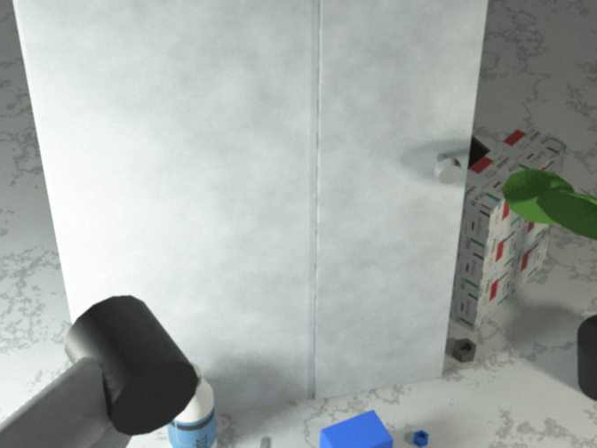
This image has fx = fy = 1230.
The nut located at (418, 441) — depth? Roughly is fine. 1.4 metres.
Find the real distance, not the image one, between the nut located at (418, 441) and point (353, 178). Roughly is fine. 0.3 metres.
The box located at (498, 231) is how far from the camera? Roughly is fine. 1.4 metres.
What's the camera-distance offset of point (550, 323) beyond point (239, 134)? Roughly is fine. 0.4 metres.
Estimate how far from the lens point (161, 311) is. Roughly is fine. 1.3 metres.
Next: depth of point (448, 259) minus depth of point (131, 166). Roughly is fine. 0.2 metres.
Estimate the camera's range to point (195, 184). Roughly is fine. 1.2 metres.
